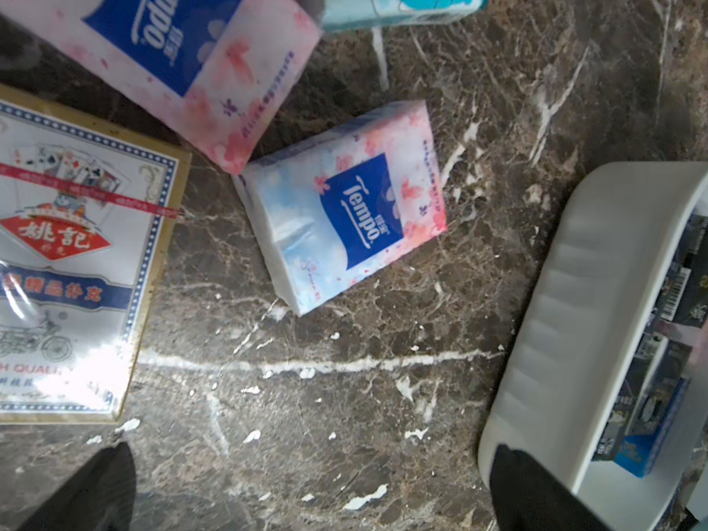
Query: distance the spot at pixel (408, 40) and the spot at pixel (220, 430)
(A) 14 inches
(B) 7 inches
(C) 53 inches
(D) 27 inches
Result: B
Query: Estimate depth: the spot at pixel (408, 40).
(A) 3 inches
(B) 11 inches
(C) 4 inches
(D) 7 inches
Result: D
Query: Please verify whether the lens is less than 5 inches from the spot at pixel (438, 357).
(A) Yes
(B) No
Result: B
Query: Please give distance of the spot at pixel (220, 66) from the spot at pixel (47, 179).
(A) 5 inches
(B) 2 inches
Result: B
Query: What distance separates the spot at pixel (220, 66) from the camera? No need to be exact.
Result: 4 inches.
Query: Which is more close to camera, the spot at pixel (189, 421) or the spot at pixel (47, 179)?
(A) the spot at pixel (189, 421)
(B) the spot at pixel (47, 179)
Result: B
